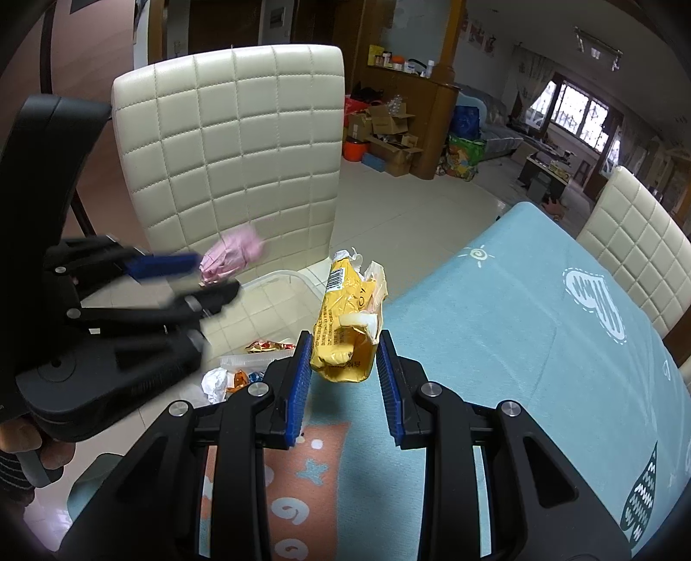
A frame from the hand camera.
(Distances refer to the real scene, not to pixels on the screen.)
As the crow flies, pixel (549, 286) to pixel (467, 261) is 5.0 inches.
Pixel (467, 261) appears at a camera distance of 10.8 inches.
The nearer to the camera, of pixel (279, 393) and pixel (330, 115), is pixel (279, 393).
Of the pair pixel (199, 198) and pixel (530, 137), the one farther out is pixel (530, 137).
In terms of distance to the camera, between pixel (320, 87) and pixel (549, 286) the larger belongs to pixel (320, 87).
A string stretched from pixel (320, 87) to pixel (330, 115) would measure 2.3 inches.
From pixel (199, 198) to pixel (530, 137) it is 212.2 inches.
